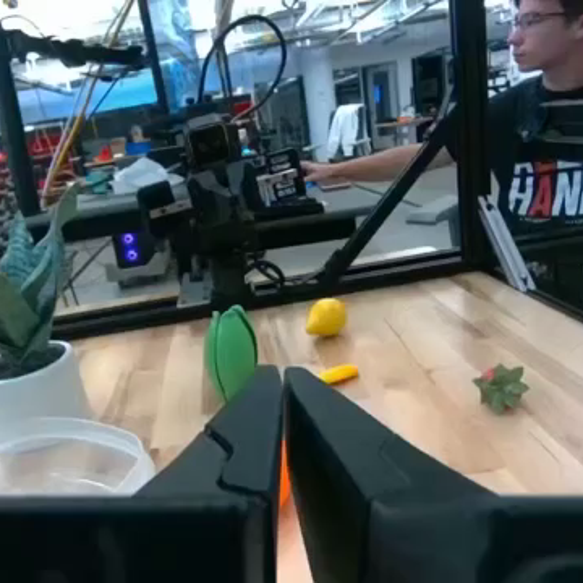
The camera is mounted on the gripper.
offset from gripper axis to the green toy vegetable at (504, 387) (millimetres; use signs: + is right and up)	[+206, -156]
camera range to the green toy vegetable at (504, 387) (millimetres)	417
